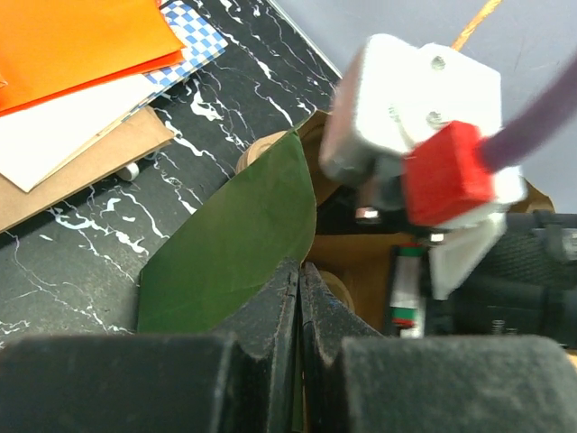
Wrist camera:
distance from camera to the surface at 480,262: 5.8 inches
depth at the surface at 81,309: 13.1 inches
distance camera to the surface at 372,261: 14.6 inches
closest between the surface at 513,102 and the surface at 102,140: The surface at 102,140
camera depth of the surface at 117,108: 13.9 inches
